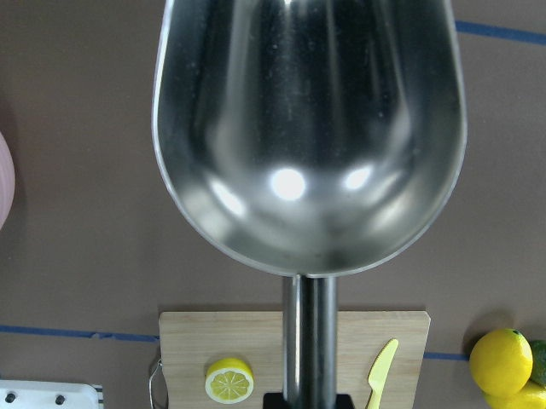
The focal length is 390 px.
[request] Depth comparison between the spot at (478, 215) and the spot at (361, 45): which is farther?
[reply] The spot at (478, 215).
[request] Depth comparison between the spot at (200, 342) and the spot at (266, 167): which is farther?
[reply] The spot at (200, 342).
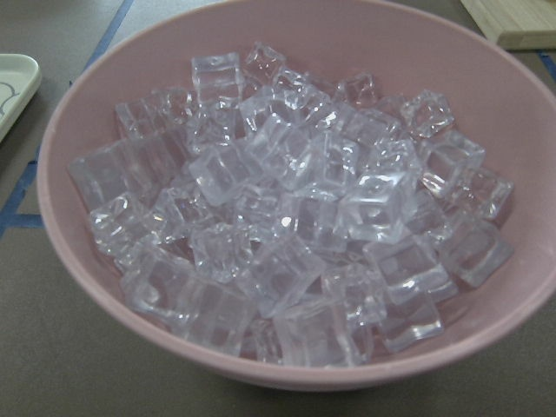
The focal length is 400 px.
[request] Depth comparison between the spot at (172, 102) and the spot at (278, 256): which is farther?
[reply] The spot at (172, 102).
[request] Depth comparison between the spot at (100, 160) and the spot at (469, 16): which is farther?
[reply] The spot at (469, 16).
